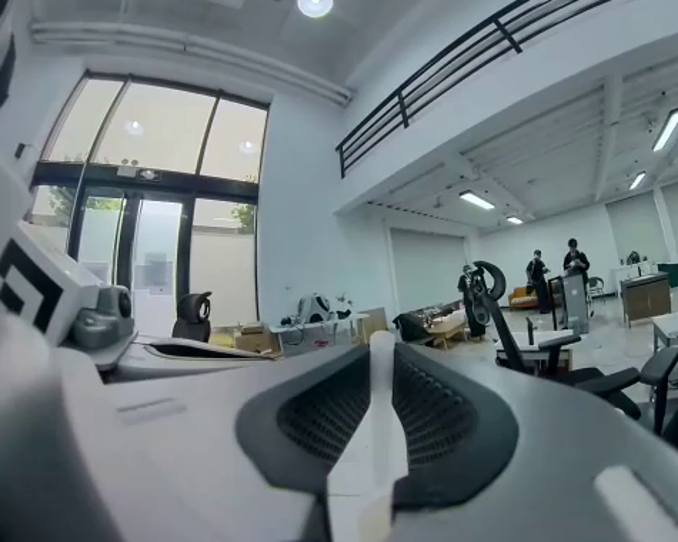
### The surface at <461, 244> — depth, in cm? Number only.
522.4

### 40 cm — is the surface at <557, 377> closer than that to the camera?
no

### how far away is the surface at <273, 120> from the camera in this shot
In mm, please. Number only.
3046

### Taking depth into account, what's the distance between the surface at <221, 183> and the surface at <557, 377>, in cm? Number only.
399.7

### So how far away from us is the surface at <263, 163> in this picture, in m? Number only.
3.000

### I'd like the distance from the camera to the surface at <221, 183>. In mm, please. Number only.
2884

